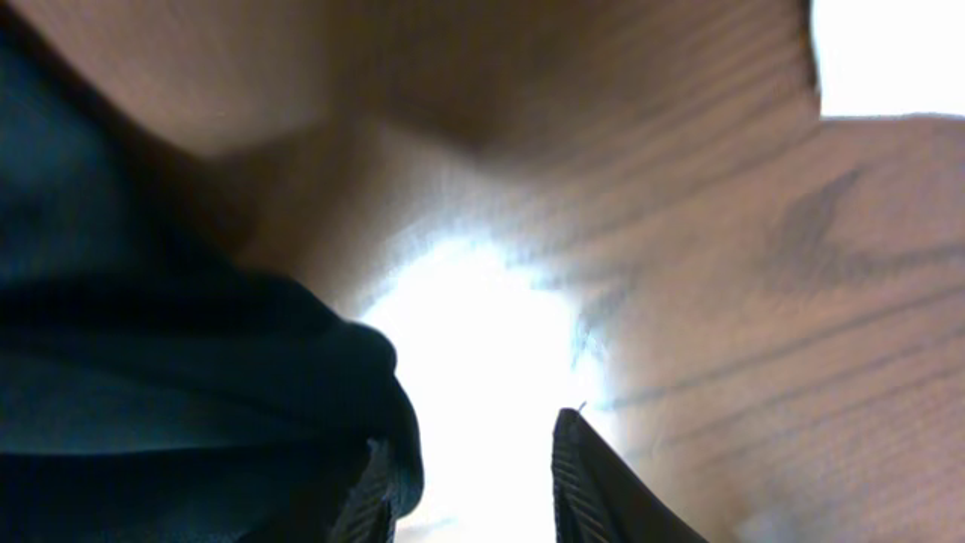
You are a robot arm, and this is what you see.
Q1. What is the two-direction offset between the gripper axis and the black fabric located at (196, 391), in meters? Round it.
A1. Left by 0.09 m, down by 0.03 m.

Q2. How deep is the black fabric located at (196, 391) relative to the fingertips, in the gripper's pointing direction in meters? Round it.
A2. 0.05 m.

